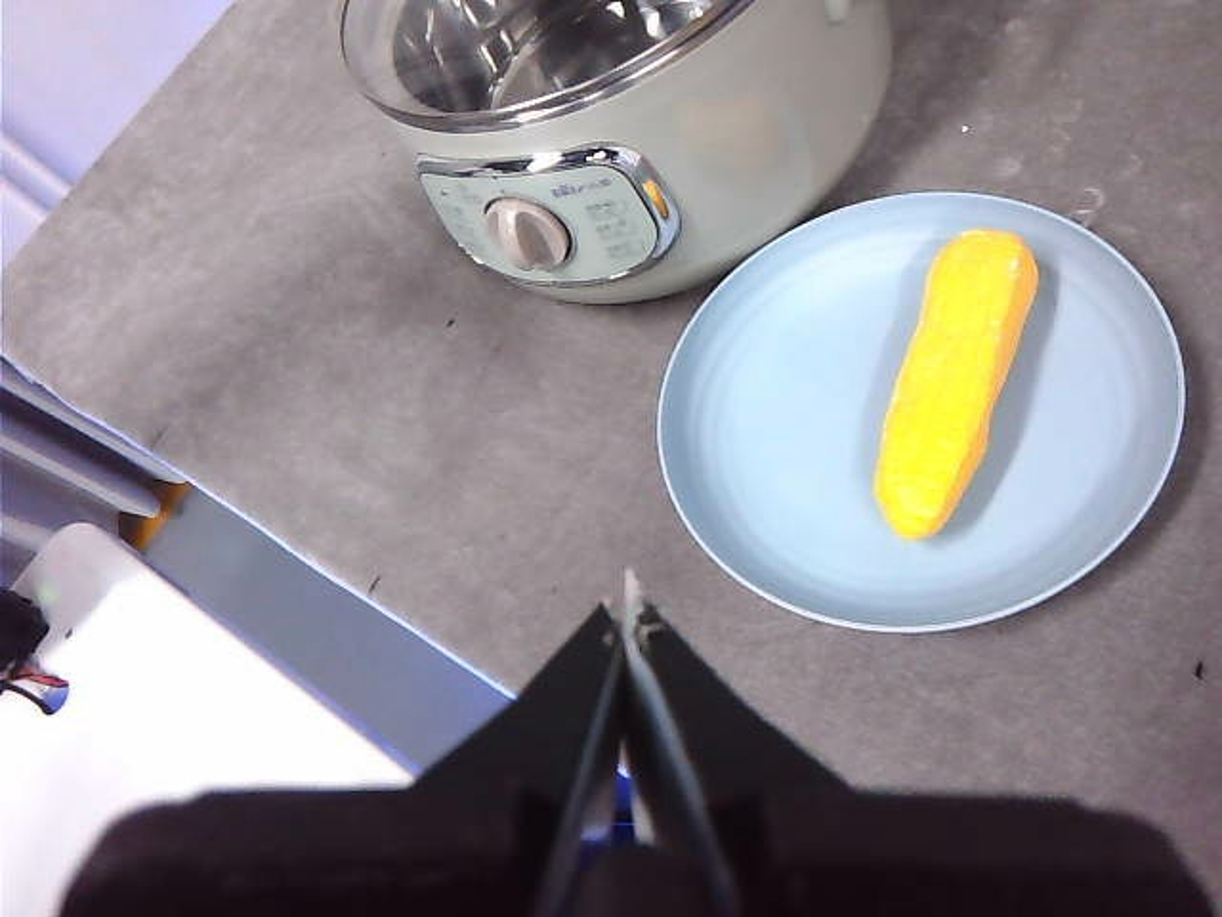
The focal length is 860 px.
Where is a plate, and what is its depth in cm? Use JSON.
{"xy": [783, 367], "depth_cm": 39.2}
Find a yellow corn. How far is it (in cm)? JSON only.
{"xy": [982, 277], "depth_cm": 33.7}
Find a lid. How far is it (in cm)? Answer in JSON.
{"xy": [443, 65], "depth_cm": 43.5}
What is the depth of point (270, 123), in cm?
67.3
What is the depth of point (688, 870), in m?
0.07
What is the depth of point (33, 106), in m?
1.24
